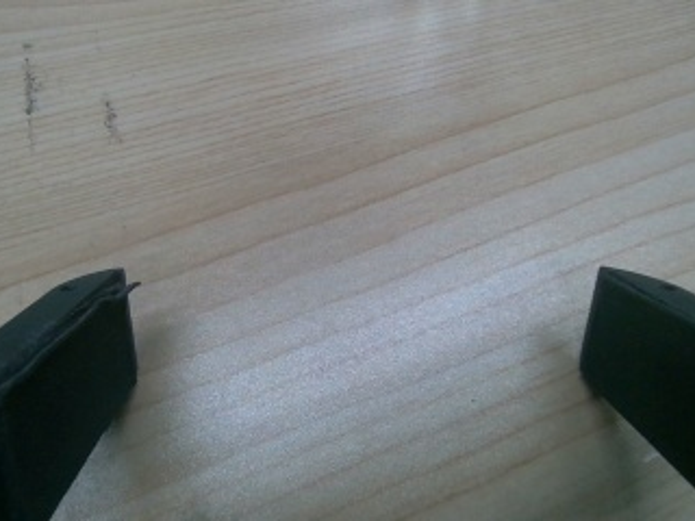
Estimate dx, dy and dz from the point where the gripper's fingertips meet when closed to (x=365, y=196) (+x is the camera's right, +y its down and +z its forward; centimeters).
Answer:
(0.4, -2.3, 0.3)

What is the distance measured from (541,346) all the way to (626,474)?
0.090ft

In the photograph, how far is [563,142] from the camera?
0.425ft

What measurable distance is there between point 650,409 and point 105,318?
0.289 ft

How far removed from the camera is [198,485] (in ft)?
0.283

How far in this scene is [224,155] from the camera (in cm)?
12.0

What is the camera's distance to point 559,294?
0.110 metres

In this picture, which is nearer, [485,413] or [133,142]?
[485,413]

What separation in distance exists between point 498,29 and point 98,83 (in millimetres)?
120

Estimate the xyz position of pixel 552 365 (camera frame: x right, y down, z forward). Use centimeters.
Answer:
(4.3, 2.2, 10.2)

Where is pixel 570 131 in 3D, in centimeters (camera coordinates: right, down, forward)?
(5.9, -3.5, 13.1)

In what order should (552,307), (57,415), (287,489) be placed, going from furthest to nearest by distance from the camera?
(552,307) → (287,489) → (57,415)

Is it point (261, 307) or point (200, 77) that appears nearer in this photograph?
point (261, 307)

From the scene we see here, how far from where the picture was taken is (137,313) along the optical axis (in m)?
0.100

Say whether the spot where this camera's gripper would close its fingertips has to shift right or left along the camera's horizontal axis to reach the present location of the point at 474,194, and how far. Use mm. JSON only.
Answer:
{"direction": "right", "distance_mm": 31}

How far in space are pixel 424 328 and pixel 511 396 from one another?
0.022 meters

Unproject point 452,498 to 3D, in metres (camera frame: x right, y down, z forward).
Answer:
(0.019, 0.044, 0.089)

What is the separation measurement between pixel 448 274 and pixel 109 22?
127mm

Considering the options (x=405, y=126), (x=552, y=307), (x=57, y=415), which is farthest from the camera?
(x=405, y=126)

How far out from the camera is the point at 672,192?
0.409ft

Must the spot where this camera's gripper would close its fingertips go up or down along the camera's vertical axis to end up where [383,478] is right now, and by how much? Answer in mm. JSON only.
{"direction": "down", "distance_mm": 34}

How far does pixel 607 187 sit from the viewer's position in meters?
0.124

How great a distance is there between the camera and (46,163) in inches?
4.53

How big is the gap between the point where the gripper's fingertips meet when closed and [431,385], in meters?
0.029

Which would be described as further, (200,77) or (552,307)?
(200,77)

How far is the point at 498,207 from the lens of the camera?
0.390 ft

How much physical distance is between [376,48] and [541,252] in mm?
76
